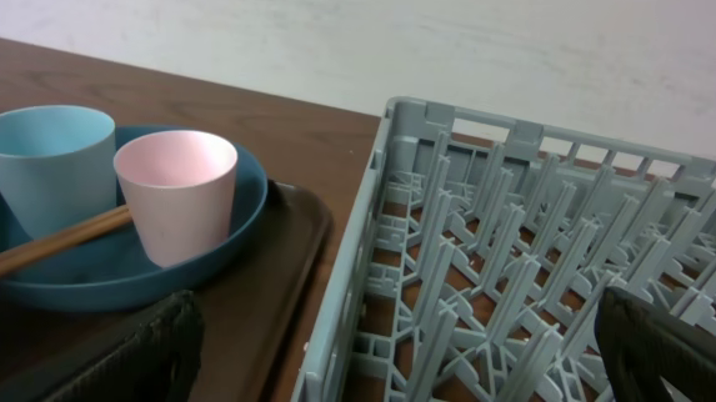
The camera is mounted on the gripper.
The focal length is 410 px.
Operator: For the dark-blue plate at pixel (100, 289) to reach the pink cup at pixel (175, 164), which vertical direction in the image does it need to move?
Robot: Up.
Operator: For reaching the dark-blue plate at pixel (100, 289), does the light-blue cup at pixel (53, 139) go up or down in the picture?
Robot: Down.
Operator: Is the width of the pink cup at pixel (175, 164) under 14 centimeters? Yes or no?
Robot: Yes.
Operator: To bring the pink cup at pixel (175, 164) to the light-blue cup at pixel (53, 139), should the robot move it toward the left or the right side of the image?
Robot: Left.
